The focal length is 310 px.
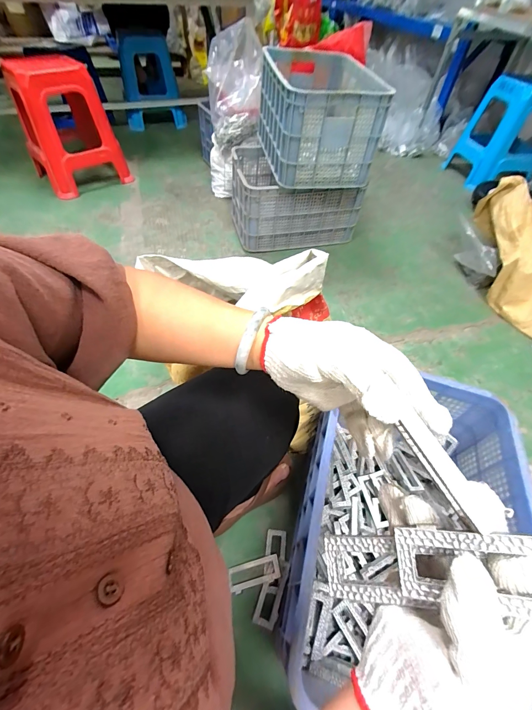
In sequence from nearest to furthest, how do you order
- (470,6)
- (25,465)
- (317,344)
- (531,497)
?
(25,465) < (317,344) < (531,497) < (470,6)

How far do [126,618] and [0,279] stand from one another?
7.55 inches

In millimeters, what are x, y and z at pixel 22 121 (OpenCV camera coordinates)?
(-1110, -1068, 1407)

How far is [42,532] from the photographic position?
14.0 cm

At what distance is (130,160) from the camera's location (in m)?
1.885

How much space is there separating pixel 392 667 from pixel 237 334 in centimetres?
25.5

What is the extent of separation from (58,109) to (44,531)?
2593mm

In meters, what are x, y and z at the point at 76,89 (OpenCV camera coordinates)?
(-0.827, -1.159, 1.344)

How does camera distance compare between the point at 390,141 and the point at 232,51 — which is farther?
the point at 390,141

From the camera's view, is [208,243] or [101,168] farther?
[101,168]

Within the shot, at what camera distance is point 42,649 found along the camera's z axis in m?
0.130

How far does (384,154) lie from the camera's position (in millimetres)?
2101

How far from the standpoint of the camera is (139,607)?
154mm

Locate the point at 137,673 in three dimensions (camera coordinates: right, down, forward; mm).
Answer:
(-59, 146, 141)

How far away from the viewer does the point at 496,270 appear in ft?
3.752

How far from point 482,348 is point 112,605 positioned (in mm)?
1218

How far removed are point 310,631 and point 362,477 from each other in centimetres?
31.2

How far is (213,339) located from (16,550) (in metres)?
0.189

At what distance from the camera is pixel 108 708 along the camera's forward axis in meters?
0.127

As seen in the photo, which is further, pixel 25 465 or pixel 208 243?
pixel 208 243

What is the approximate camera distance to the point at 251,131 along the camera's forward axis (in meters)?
1.467

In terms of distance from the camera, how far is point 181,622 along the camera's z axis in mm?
175

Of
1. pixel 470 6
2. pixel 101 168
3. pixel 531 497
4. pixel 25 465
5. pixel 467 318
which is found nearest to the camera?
pixel 25 465
